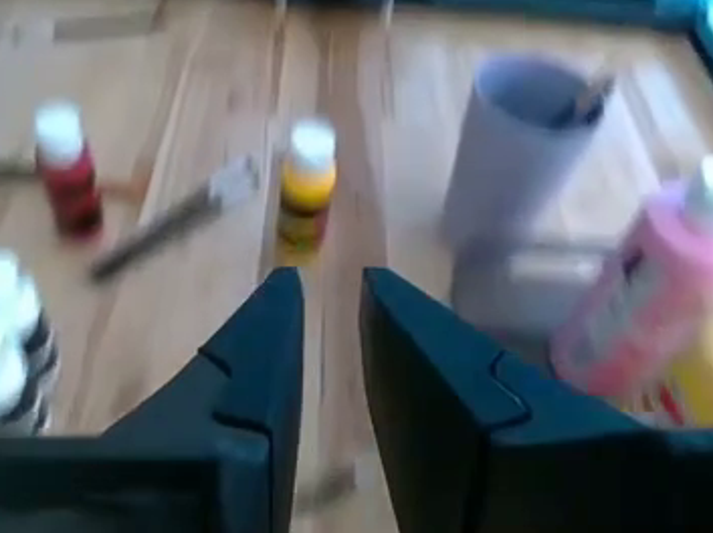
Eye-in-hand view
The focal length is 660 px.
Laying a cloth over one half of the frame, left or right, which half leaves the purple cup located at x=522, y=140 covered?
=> Right
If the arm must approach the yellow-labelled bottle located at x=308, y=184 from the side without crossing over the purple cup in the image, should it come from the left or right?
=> Left
